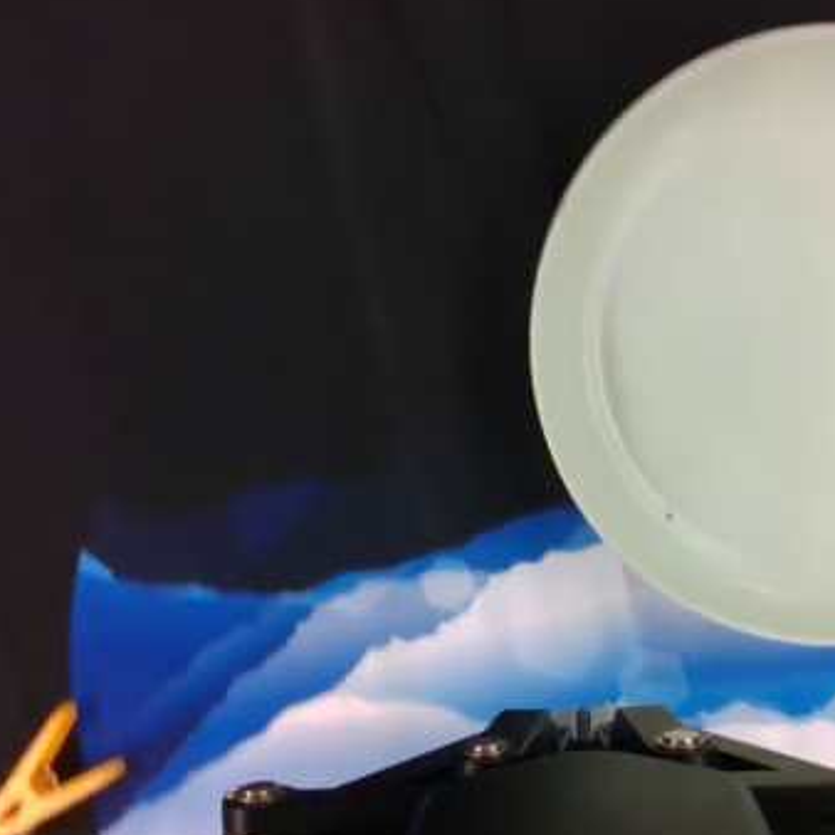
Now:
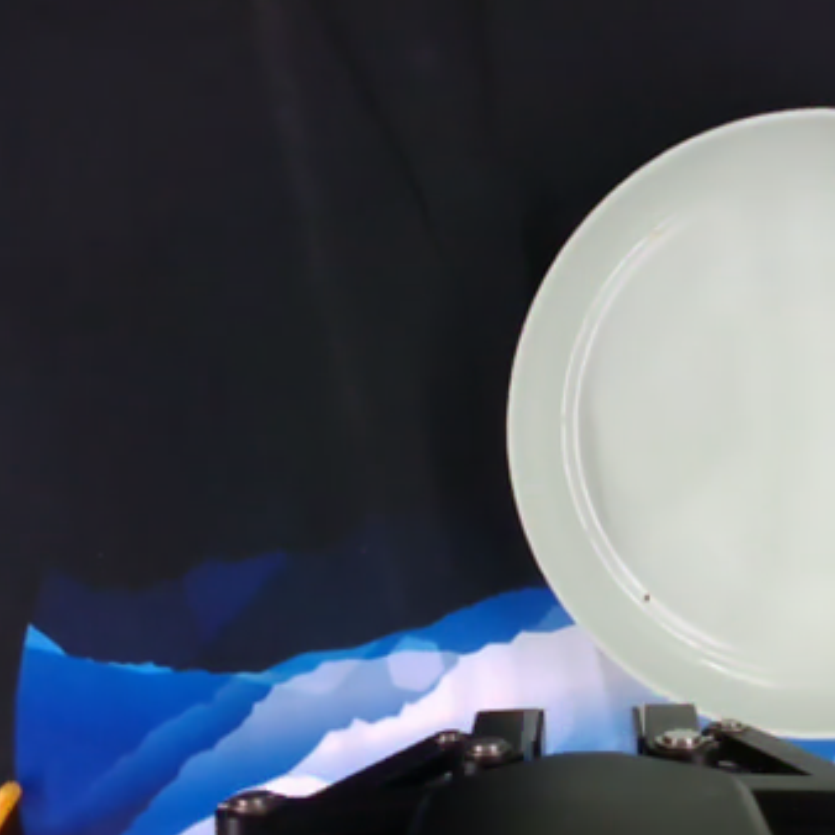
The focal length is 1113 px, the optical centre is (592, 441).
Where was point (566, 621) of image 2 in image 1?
[594, 539]
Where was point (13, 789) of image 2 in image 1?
[69, 713]
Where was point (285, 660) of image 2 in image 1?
[325, 580]
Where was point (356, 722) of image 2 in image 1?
[394, 640]
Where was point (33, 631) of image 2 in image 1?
[86, 555]
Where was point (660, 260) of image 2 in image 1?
[676, 184]
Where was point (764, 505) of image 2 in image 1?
[783, 423]
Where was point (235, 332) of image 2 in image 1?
[267, 267]
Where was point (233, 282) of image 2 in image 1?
[263, 219]
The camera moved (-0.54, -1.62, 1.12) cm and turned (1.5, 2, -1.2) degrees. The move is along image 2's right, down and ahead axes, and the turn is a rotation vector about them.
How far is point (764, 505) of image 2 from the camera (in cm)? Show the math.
Same point in image 1: (783, 423)
Lens distortion: small
Corrected for the turn = (783, 423) rotated by (-1.5, -2, 1.2) degrees = (743, 456)
Shift in y = 456 - 505 = -49 px
Pixels from centre = 456 - 441 = 15 px
Depth = (focal length * move down - pixels from centre * move ahead) / shift = (1113 * (-1.62) - 15 * 1.12) / (-49) = (-1803.06 - 16.8) / (-49) = -1819.86 / (-49) = 37.1 cm
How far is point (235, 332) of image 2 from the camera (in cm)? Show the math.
Same point in image 1: (267, 267)
Lens distortion: small
Corrected for the turn = (267, 267) rotated by (-1.5, -2, 1.2) degrees = (229, 288)
Shift in y = 288 - 332 = -44 px
Pixels from centre = 288 - 441 = -153 px
Depth = (focal length * move down - pixels from centre * move ahead) / shift = (1113 * (-1.62) - (-153) * 1.12) / (-44) = (-1803.06 - (-171.36)) / (-44) = -1631.7 / (-44) = 37.1 cm
